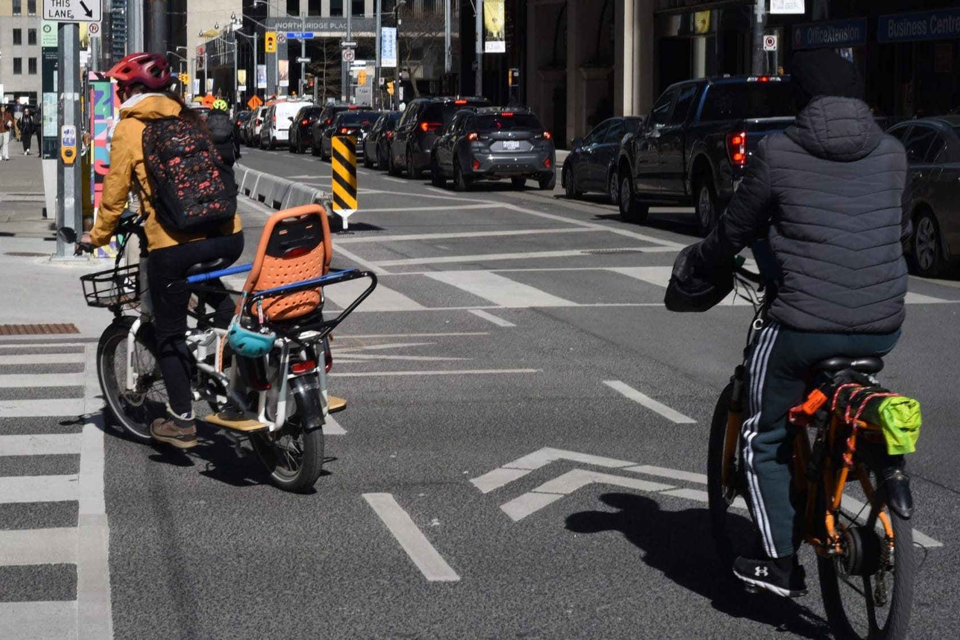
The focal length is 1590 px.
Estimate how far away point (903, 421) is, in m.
4.203
